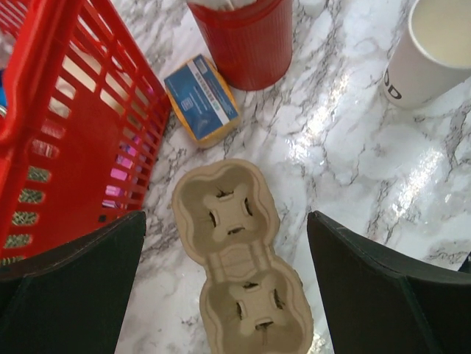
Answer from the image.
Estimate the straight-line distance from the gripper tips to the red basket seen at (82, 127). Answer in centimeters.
My estimate: 15.7 centimeters.
